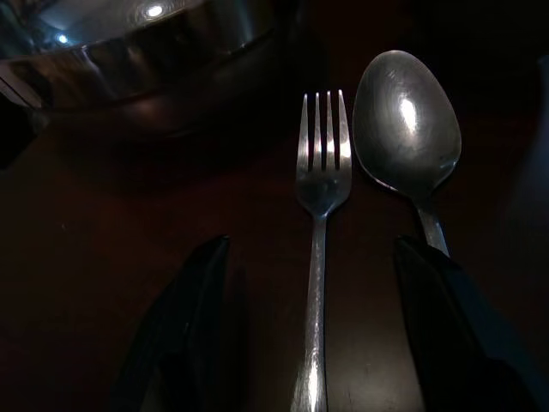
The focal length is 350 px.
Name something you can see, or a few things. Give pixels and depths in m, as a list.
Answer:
- fork (320, 184): 0.122 m
- spoon (406, 125): 0.131 m

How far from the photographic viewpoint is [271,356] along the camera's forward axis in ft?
0.366

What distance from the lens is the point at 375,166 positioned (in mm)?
141

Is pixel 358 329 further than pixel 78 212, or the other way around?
pixel 78 212

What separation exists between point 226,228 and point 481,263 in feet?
0.277

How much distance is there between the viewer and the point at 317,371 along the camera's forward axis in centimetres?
9.9

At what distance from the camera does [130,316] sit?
119mm

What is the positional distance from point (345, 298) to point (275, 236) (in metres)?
0.034

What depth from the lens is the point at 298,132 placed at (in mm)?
154

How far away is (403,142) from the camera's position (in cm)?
12.6

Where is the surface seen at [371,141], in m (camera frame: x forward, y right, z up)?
(0.135, 0.038, 0.023)

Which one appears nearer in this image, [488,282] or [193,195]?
[488,282]

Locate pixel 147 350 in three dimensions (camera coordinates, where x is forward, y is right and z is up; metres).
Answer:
(0.067, -0.024, -0.029)

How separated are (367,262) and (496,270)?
3.6 cm

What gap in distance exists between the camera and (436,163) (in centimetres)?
12.3

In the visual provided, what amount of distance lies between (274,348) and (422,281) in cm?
5.1

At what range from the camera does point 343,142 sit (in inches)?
5.88
